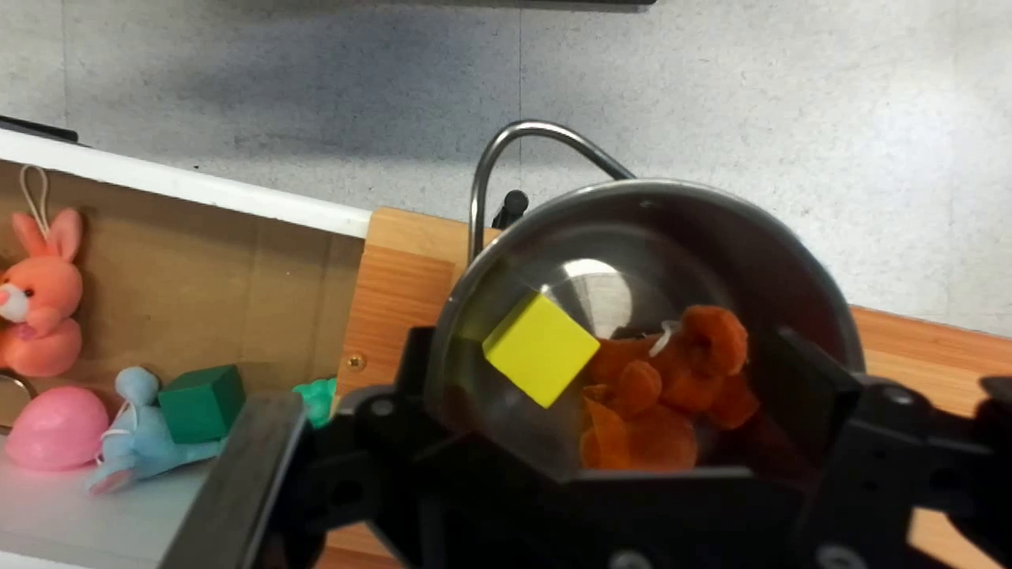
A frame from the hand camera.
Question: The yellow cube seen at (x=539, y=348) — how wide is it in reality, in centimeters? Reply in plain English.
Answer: For the yellow cube seen at (x=539, y=348), the width is 3.3 cm.

